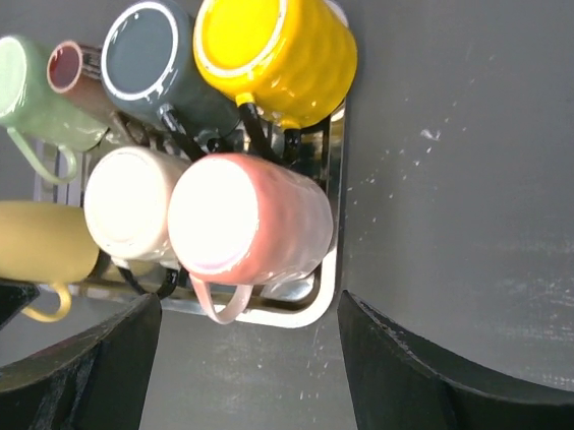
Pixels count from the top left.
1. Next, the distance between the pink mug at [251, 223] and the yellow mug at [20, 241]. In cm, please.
A string stretched from the pink mug at [251, 223] to the yellow mug at [20, 241] would measure 22.0 centimeters.
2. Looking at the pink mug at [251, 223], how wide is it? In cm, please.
To fit around the pink mug at [251, 223], the fingers should spread 10.9 centimeters.
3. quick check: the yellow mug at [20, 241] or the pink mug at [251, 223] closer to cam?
Weighing the yellow mug at [20, 241] against the pink mug at [251, 223] for camera distance, the nearer is the pink mug.
